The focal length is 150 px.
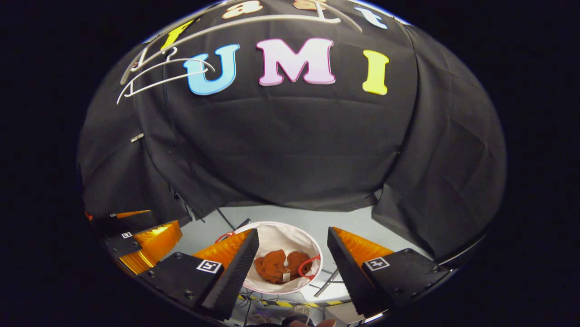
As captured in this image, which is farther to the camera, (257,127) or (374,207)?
(374,207)

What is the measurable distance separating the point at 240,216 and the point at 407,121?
1506 mm

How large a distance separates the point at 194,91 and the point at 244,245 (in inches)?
31.05

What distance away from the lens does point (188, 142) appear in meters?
0.699

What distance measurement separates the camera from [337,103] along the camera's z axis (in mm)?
606

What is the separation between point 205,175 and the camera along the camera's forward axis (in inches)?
34.10

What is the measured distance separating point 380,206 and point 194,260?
4.374 feet

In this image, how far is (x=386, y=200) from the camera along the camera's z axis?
3.311ft

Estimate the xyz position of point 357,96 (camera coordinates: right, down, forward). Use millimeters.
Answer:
(322, -389, 577)

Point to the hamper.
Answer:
(281,238)

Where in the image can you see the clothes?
[281,265]

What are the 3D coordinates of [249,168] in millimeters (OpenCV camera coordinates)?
(-248, 7, 845)

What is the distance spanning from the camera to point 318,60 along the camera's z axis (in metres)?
0.467

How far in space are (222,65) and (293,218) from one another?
50.40 inches

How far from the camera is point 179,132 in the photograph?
650mm

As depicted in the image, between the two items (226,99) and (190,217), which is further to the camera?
(190,217)

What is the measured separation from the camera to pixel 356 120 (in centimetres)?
66.2

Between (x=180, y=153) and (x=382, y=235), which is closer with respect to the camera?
(x=180, y=153)

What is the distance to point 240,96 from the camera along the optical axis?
57.2 cm
